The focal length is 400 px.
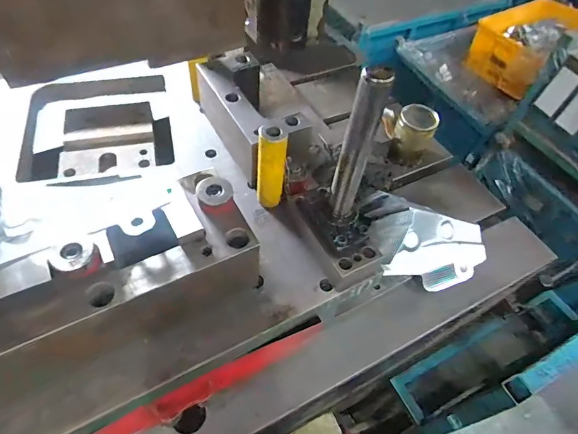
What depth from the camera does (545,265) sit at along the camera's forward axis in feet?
2.70

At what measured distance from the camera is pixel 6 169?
25.32 inches

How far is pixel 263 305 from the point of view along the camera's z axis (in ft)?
1.76

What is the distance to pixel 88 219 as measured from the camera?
18.06 inches

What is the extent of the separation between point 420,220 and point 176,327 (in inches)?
15.91

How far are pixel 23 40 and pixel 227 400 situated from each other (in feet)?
1.74

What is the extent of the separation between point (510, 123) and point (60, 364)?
1.81 m

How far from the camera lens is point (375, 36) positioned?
85.14 inches

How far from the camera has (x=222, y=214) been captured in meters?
0.49

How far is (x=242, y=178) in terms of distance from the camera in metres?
0.68

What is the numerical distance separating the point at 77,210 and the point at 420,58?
2.14 m

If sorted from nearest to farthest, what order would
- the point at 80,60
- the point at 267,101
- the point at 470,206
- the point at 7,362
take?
1. the point at 80,60
2. the point at 7,362
3. the point at 470,206
4. the point at 267,101

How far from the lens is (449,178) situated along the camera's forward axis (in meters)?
0.87

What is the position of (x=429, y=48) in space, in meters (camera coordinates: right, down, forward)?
(0.763, -0.913, 2.181)

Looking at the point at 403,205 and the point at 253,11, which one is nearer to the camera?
the point at 253,11

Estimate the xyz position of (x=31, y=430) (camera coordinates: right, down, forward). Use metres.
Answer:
(-0.284, 0.235, 0.435)

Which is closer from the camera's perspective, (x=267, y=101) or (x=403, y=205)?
(x=403, y=205)

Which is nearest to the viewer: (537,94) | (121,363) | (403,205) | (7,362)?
(7,362)

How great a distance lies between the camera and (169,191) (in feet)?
1.63

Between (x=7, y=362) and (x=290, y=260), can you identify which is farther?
(x=290, y=260)

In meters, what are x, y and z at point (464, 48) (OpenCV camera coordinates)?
(0.977, -0.934, 2.234)

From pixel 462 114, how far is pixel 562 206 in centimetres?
57.7

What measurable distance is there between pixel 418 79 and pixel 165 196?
1.87 m
